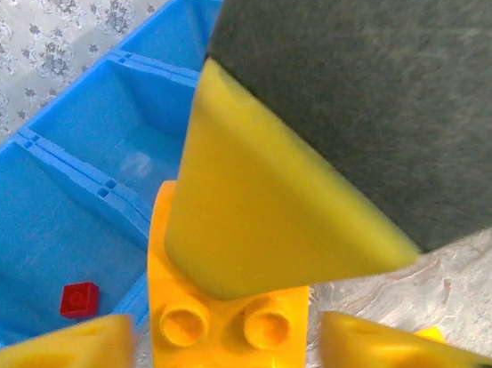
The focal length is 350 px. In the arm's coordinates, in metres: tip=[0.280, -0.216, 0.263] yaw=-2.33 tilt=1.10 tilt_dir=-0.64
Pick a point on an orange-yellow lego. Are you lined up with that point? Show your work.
Orange-yellow lego: pixel (229, 356)
Going straight down, the gripper lands at: (223, 332)
Gap right in the picture ≈ 0.004 m
Gap up in the picture ≈ -0.009 m
Picture right, in the arm's axes = (cos(yaw), sin(yaw)) = (cos(-2.33), sin(-2.33)) = (-0.688, -0.725)
Picture up, in the arm's axes = (-sin(yaw), cos(yaw)) = (0.725, -0.688)
Move = gap right × picture right + gap up × picture up = 0.004 × (-0.688, -0.725) + (-0.009) × (0.725, -0.688) = (-0.009, 0.003) m
Target = tip + move = (0.280, -0.216) + (-0.009, 0.003) = (0.271, -0.213) m
Distance to move = √((-0.009)² + 0.003²) = 0.009 m
Lined up (within 0.02 m)? 0.009 < 0.02, so yes
